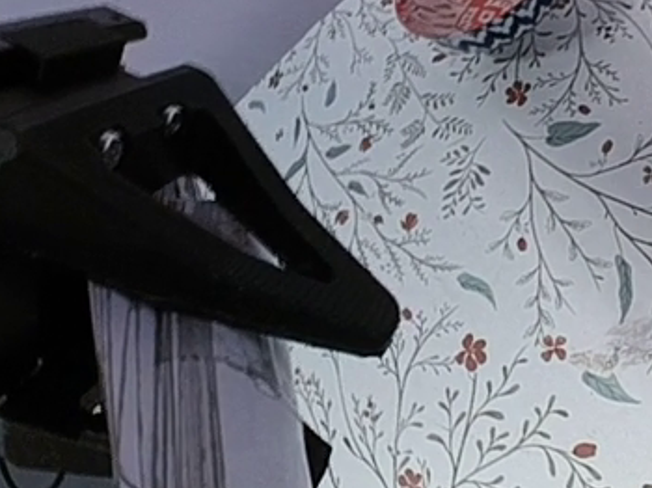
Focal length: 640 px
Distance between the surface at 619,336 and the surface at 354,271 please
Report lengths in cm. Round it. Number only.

20

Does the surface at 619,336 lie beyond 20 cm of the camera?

Yes

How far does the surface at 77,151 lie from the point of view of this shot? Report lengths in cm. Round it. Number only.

10

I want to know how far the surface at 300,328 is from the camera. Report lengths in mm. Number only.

113

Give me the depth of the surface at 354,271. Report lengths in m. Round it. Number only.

0.13

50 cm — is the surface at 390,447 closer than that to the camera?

Yes

